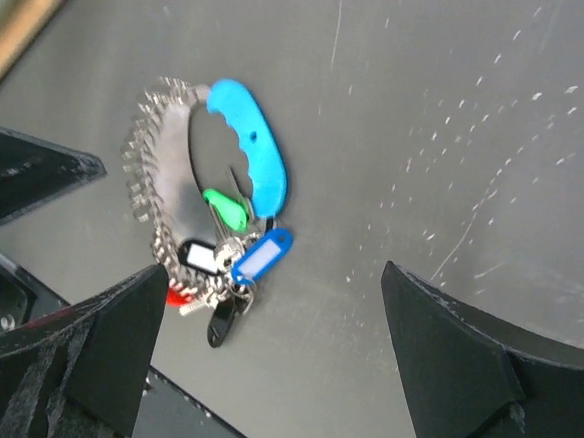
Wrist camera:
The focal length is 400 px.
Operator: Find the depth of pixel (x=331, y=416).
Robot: About 0.252 m.
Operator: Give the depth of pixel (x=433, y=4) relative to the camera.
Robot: 0.243 m or so.
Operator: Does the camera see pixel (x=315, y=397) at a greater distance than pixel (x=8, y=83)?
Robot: no
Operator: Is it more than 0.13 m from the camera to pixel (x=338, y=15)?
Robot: yes
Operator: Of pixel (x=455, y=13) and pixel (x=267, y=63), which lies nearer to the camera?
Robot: Looks like pixel (x=455, y=13).
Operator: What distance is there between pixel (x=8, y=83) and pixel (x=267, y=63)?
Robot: I'd say 0.347 m.
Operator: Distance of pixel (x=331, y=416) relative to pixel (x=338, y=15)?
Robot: I'd say 0.268 m.
